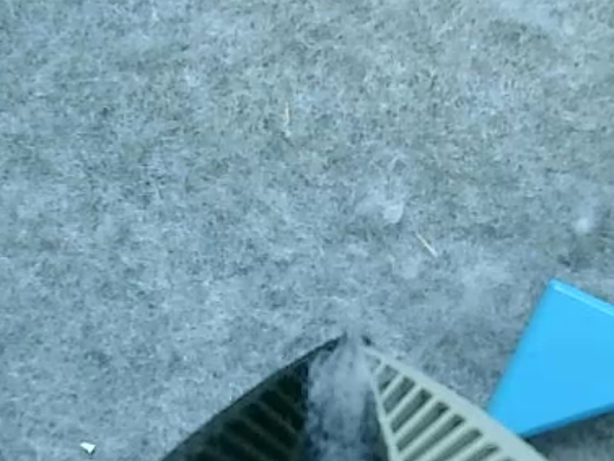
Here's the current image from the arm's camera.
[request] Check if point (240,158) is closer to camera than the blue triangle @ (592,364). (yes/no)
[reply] no
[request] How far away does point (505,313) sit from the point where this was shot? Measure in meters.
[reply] 0.135 meters from the camera.
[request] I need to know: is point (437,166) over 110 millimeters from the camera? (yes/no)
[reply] yes
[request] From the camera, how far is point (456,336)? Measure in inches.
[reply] Around 5.4 inches.
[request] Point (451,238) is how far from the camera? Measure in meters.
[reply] The camera is 0.141 meters from point (451,238).
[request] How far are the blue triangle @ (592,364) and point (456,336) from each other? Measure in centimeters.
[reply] Approximately 2.6 centimeters.
